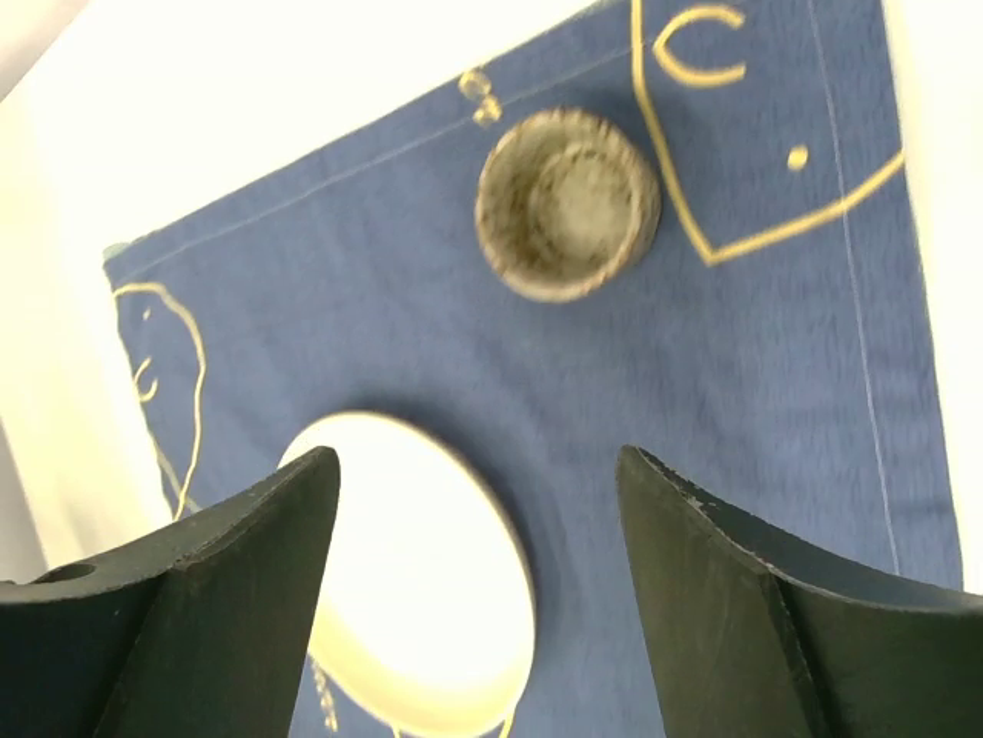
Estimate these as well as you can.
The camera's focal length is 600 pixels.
I'm trying to tell which is farther from the camera, the cup or the plate.
the plate
Would a 0.2 m slot accommodate the cup widthwise?
yep
